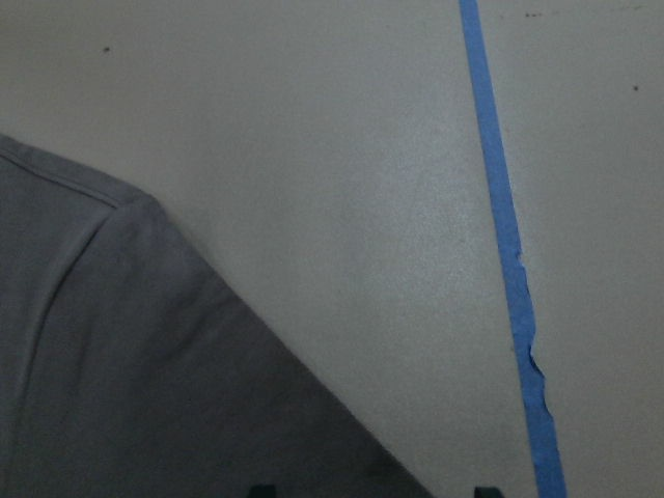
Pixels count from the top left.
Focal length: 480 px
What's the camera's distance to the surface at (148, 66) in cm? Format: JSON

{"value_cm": 28.1}

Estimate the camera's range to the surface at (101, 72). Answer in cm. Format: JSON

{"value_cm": 28.3}

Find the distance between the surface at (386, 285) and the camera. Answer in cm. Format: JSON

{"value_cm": 21.0}

